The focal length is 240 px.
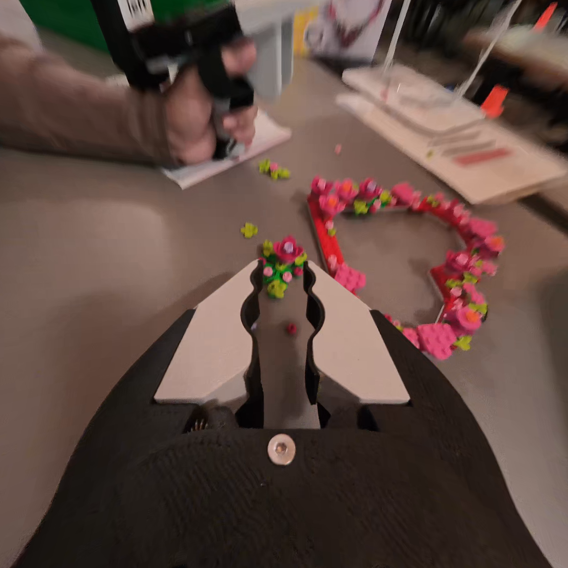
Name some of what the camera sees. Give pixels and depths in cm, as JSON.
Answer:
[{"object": "heart-shaped lego wreath", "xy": [408, 261], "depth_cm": 22.5}, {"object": "grey table", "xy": [123, 245], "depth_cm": 19.9}, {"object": "booklet", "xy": [233, 156], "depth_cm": 27.6}]

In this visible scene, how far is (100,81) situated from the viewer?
0.222 meters

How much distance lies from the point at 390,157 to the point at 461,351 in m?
0.256

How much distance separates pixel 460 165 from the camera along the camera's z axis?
0.318m

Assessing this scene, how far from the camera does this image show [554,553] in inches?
5.03

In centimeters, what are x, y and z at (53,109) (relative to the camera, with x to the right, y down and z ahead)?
(-20.7, -15.7, 21.4)

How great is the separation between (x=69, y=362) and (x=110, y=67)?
456mm

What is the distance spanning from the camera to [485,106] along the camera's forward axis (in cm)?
229.8

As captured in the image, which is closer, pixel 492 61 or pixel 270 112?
pixel 270 112

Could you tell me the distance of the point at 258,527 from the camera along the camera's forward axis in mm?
40

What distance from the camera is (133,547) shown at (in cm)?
3.8

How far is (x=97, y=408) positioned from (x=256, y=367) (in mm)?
128

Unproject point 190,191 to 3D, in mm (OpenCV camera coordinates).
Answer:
(-95, -93, 241)

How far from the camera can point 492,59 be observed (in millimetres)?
1167

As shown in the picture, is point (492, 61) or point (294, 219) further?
point (492, 61)

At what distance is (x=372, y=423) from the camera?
60 millimetres

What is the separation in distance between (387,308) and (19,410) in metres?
0.248

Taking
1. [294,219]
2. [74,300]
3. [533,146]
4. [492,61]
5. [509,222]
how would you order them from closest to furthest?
[74,300]
[294,219]
[509,222]
[533,146]
[492,61]
